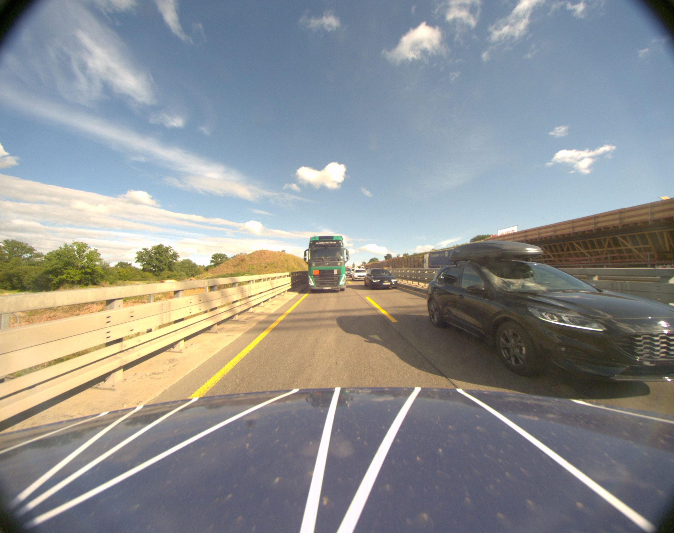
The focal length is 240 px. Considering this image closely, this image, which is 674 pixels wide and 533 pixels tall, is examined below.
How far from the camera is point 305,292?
16826mm

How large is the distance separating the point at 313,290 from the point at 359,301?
4199 mm

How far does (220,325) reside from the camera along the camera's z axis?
576 cm

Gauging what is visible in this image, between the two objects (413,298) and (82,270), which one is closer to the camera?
(413,298)

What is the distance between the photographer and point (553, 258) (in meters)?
25.3

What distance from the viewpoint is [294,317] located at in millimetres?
8434

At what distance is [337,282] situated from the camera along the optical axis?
50.8 ft

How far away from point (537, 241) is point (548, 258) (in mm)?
2962

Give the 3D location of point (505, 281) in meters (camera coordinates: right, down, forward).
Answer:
(3.21, 0.23, 4.55)

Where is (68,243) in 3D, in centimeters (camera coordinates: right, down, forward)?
(-8702, -813, 7639)

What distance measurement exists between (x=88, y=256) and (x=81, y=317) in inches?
4404

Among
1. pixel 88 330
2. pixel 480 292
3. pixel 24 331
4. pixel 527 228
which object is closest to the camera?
pixel 24 331

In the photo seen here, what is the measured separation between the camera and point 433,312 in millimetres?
5937

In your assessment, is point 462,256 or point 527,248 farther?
point 527,248

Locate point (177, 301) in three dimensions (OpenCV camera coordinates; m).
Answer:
(-3.01, 0.60, 4.43)

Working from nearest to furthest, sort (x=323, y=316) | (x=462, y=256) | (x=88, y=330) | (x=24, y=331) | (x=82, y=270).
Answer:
(x=24, y=331), (x=88, y=330), (x=462, y=256), (x=323, y=316), (x=82, y=270)

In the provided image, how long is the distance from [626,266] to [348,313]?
946 inches

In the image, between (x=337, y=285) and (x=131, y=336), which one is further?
(x=337, y=285)

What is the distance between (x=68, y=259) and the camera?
73.0 meters

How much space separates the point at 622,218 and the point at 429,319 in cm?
2354

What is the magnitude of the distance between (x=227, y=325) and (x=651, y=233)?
31.7 metres

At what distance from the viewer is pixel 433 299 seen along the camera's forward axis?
19.5ft

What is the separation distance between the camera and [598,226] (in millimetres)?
20018
